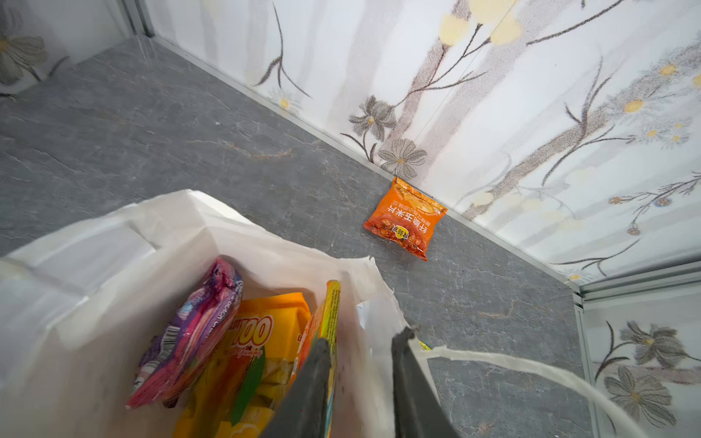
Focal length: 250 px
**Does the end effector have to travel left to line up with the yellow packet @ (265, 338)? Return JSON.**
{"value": true}

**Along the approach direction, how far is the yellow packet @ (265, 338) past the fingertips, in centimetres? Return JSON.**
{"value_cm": 11.9}

